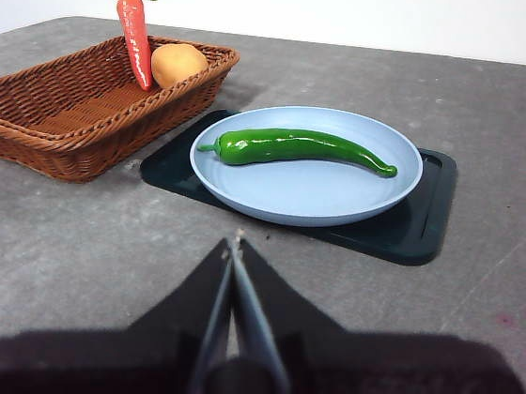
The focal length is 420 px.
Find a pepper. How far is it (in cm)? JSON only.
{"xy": [300, 147], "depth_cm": 39.1}
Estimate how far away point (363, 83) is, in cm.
58.7
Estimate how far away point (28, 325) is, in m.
0.260
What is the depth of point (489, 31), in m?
0.628
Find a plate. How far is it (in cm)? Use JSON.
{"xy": [300, 191], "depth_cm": 36.2}
